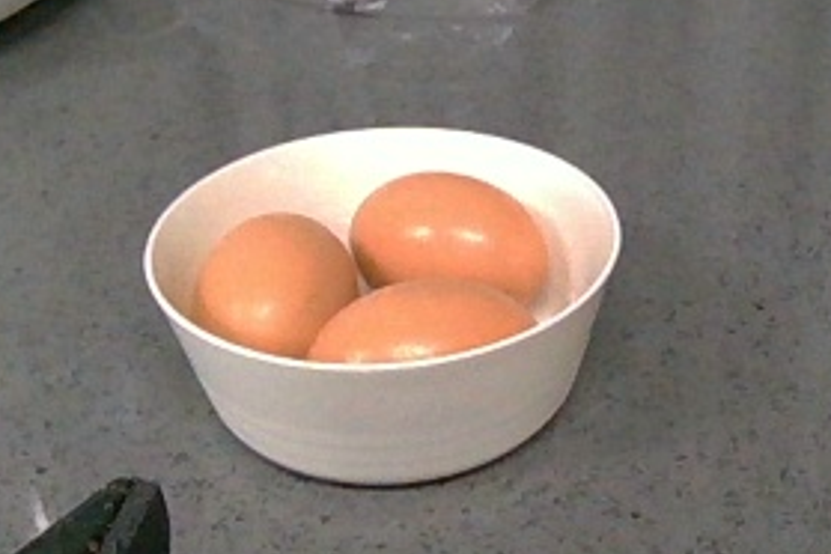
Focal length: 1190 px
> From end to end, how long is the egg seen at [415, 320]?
approximately 4.9 cm
